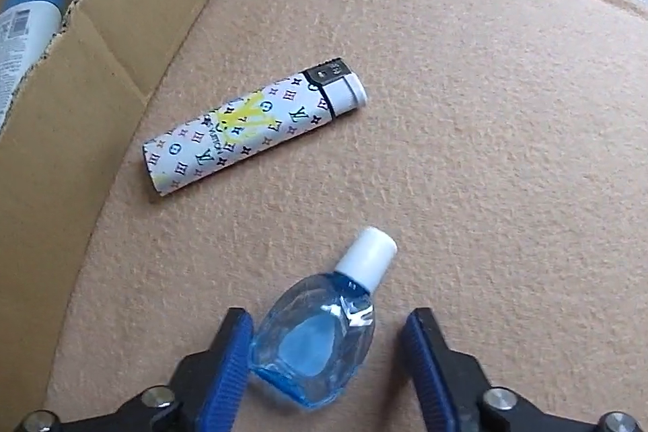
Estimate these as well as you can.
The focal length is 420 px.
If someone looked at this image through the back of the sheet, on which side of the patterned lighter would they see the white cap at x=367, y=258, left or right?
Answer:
left
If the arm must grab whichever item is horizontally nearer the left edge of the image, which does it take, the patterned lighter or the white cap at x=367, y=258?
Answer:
the patterned lighter
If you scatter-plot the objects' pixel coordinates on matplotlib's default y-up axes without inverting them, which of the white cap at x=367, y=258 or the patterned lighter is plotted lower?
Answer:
the patterned lighter
